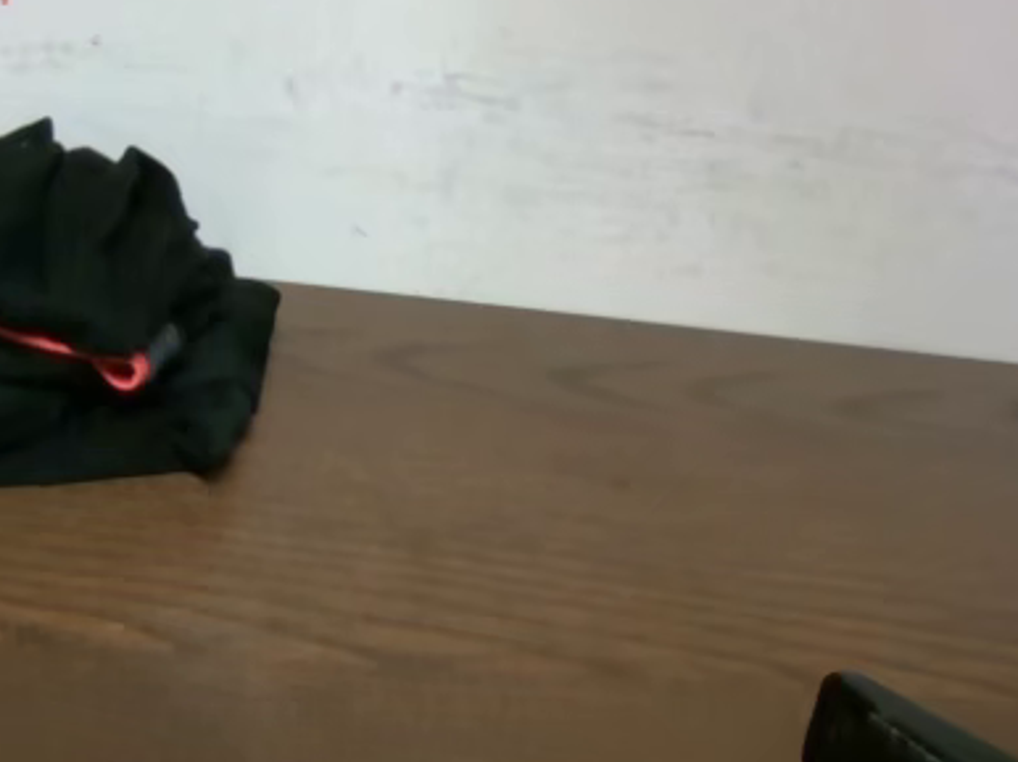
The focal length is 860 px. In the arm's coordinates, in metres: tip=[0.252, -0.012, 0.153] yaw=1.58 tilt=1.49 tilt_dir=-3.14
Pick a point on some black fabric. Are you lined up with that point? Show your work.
Black fabric: pixel (35, 230)
Where the gripper would land if it went straight down: below the picture
Gap right in the picture ≈ -0.144 m
Gap up in the picture ≈ 0.293 m
Picture right, in the arm's axes = (cos(yaw), sin(yaw)) = (cos(1.58), sin(1.58)) = (-0.009, 1.000)
Picture up, in the arm's axes = (-sin(yaw), cos(yaw)) = (-1.000, -0.009)
Move = gap right × picture right + gap up × picture up = -0.144 × (-0.009, 1.000) + 0.293 × (-1.000, -0.009) = (-0.292, -0.147) m
Target = tip + move = (0.252, -0.012) + (-0.292, -0.147) = (-0.040, -0.159) m
Length of the move = √((-0.292)² + (-0.147)²) = 0.327 m
Lined up (within 0.02 m)? 0.327 ≥ 0.02, so no
